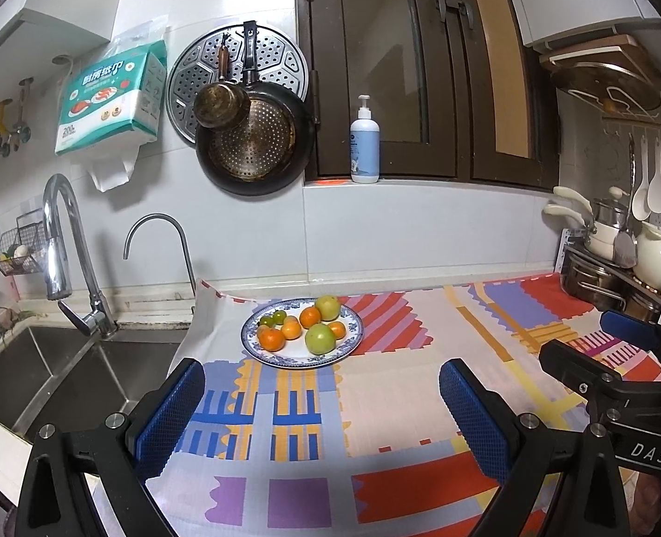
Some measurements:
Measured from the camera, the closer of the surface at <248, 388> and the surface at <357, 58> is the surface at <248, 388>.
The distance between the camera and the surface at <369, 326> comes out to 52cm.
Along the camera's viewing axis, the surface at <404, 371> is 40cm out.
